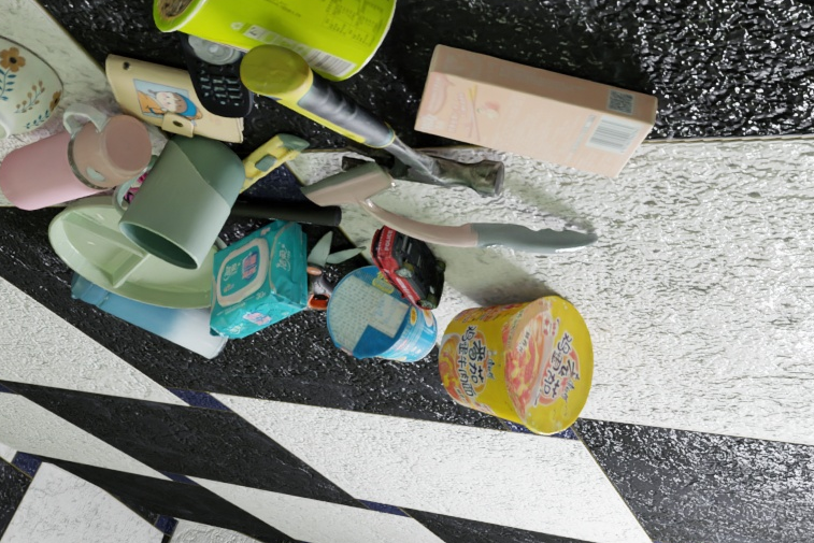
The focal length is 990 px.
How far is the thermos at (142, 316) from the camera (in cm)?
129.7
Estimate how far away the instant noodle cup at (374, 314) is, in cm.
107.3
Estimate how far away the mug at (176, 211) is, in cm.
90.7
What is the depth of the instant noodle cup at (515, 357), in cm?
103.0
